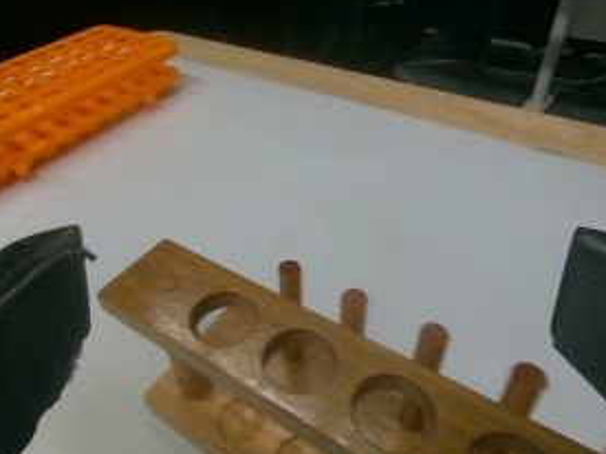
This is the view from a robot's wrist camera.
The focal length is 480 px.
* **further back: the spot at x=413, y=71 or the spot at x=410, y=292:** the spot at x=413, y=71
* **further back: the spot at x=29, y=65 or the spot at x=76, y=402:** the spot at x=29, y=65
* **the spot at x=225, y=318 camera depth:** 16.9 centimeters
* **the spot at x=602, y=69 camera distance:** 182.0 centimeters
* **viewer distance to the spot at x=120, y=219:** 32.7 centimeters
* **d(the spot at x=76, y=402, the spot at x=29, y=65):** 34.3 centimeters
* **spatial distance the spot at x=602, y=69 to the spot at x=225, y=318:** 209.1 centimeters
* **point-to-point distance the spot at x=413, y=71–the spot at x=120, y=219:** 180.3 centimeters
